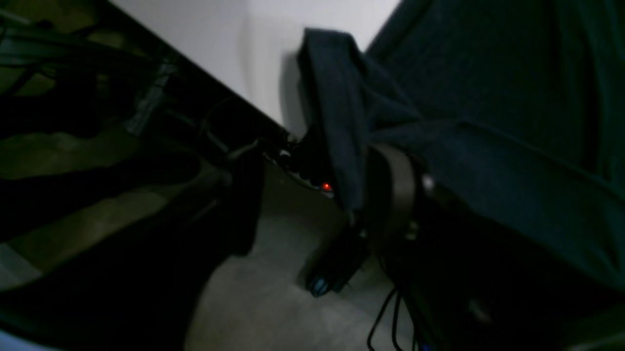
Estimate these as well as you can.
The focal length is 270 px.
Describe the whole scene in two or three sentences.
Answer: A dark gripper reaches in from the bottom of the view towards dark fabric lying on a white surface. Part of the fabric hangs over the surface's edge. Below are a grey floor, some black cables and other dark equipment in shadow.
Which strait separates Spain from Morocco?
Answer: The Strait of Gibraltar
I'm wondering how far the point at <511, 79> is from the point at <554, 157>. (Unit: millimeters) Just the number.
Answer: 61
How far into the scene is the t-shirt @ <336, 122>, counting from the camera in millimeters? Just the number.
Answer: 153
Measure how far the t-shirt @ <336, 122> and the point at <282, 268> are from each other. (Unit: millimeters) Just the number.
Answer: 964
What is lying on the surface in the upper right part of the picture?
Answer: It is a piece of dark blue fabric, possibly a garment.
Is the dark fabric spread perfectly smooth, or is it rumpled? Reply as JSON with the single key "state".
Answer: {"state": "rumpled"}
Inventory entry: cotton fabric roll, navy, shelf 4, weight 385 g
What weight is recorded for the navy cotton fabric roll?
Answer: The recorded weight is 385 g.
